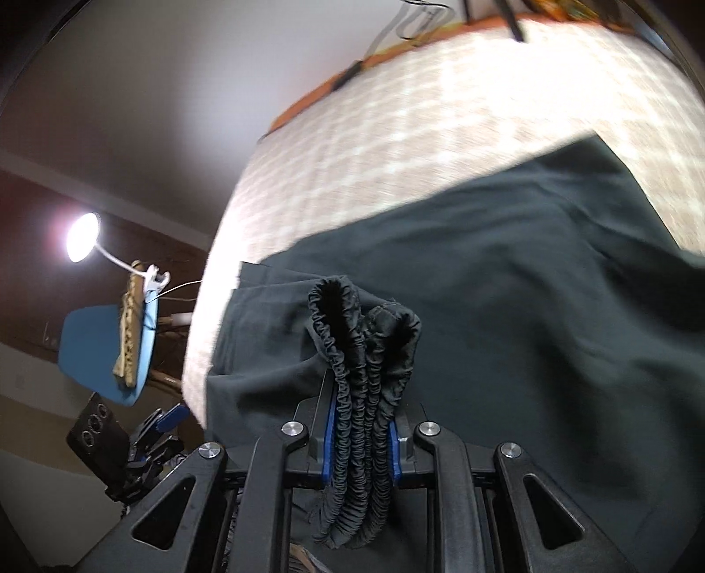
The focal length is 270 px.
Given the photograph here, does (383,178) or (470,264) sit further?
(383,178)

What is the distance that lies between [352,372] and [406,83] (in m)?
0.282

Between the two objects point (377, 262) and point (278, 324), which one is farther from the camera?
point (278, 324)

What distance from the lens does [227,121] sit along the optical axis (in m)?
0.504

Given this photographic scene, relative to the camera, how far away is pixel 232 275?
0.310 metres

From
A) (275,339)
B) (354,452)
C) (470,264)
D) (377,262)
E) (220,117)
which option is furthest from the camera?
(220,117)

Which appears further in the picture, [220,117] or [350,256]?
[220,117]

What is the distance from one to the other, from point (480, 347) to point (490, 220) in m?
0.066

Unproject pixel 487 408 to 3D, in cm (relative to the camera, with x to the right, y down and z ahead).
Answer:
(6.0, 4.7, 10.6)

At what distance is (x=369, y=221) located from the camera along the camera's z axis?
0.593ft

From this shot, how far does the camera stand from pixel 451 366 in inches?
4.83

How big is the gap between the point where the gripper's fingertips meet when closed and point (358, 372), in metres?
0.033

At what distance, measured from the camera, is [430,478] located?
0.062 metres

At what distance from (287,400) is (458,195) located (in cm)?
16.7

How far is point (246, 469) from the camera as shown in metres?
0.063

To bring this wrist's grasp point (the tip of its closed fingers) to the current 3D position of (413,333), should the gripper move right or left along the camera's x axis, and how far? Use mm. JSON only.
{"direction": "right", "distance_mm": 21}

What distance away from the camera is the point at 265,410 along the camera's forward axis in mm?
180

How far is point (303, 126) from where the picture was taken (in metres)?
0.329

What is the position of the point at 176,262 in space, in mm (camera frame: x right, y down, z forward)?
(-1078, -249, 1416)

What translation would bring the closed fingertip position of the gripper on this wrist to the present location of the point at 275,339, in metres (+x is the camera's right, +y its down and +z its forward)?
(-0.059, -0.009, 0.070)

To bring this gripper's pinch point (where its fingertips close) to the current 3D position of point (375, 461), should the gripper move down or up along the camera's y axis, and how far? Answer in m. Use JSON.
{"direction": "down", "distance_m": 0.024}

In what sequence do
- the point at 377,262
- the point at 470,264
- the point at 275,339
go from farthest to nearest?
the point at 275,339 → the point at 377,262 → the point at 470,264

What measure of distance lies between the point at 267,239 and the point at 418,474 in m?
0.259

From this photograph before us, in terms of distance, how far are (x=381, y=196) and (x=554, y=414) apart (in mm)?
167

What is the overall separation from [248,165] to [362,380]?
498 mm

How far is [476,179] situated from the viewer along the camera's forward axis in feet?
0.449

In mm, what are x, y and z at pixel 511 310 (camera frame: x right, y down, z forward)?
(71, 4, 108)
